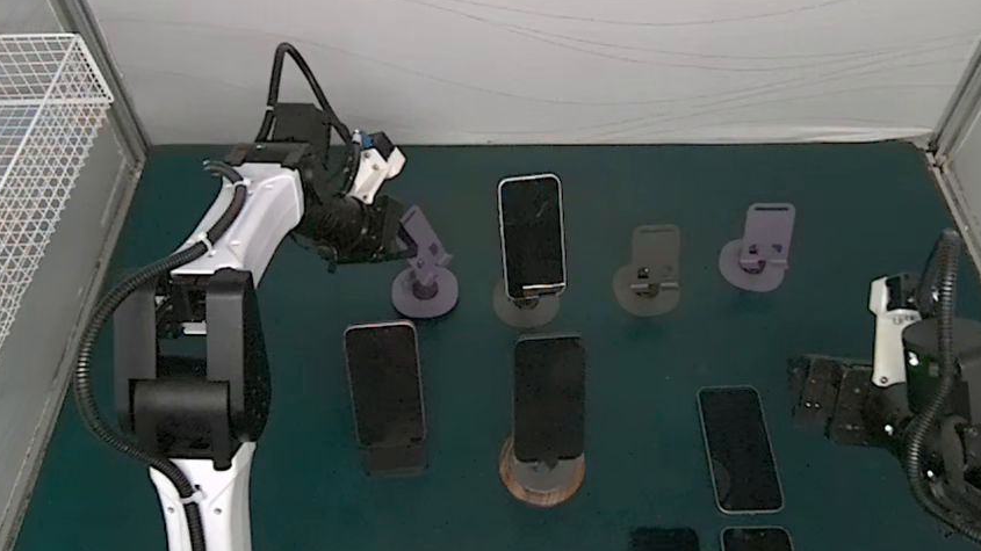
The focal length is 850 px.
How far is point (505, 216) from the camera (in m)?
0.985
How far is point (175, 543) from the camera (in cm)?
61.6
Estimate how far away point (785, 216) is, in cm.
103.9
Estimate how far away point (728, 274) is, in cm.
110.4
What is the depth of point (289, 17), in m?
1.088
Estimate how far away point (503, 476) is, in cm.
91.8
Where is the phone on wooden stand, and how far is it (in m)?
(549, 368), 0.825 m
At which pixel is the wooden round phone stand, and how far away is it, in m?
(539, 484), 0.911 m
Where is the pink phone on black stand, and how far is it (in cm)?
(381, 364), 84.4 cm
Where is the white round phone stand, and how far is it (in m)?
(532, 309), 1.065 m
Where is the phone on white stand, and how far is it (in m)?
(528, 207), 0.980 m
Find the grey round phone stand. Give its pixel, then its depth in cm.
(647, 284), 104.1 cm
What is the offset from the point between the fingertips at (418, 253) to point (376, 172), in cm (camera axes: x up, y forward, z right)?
9.3, -4.9, -4.2
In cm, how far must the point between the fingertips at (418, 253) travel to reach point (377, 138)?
14.4
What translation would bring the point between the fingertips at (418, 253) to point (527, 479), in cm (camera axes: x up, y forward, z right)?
-23.9, -9.8, 12.7
